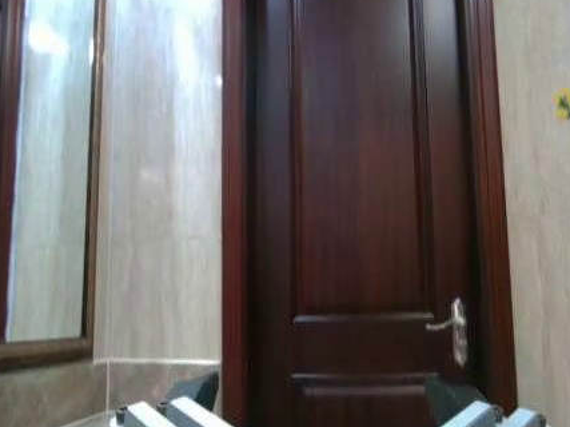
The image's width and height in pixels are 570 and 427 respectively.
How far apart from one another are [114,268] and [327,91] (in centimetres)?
80.7

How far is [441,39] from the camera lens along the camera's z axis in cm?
138.6

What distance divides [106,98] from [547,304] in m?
1.398

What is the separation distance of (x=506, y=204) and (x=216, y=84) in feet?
2.992

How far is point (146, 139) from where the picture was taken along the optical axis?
1429mm

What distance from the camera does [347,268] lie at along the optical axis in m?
1.338

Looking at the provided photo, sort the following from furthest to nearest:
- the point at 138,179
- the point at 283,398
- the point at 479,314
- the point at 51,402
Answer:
the point at 138,179 → the point at 283,398 → the point at 479,314 → the point at 51,402

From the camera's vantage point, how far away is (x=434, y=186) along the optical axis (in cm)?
132.2

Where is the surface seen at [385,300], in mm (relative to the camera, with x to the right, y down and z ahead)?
(306, 200, 1302)

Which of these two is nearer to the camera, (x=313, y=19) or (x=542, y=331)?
(x=542, y=331)

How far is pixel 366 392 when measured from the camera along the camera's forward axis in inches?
50.08

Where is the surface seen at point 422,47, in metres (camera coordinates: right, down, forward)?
(0.443, -0.399, 1.393)

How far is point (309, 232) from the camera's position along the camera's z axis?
137.9 cm

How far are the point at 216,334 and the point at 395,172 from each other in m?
0.663

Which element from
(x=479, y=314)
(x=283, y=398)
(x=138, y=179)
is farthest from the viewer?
(x=138, y=179)

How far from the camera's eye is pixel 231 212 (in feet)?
4.306

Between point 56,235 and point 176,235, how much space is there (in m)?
0.411

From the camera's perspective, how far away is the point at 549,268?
1.139m

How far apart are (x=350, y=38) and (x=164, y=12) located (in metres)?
0.624

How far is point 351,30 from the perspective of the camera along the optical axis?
1455 mm

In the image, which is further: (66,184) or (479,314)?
(66,184)

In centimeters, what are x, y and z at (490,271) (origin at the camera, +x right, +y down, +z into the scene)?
(56.2, 11.9, 115.4)

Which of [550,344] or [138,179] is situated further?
[138,179]
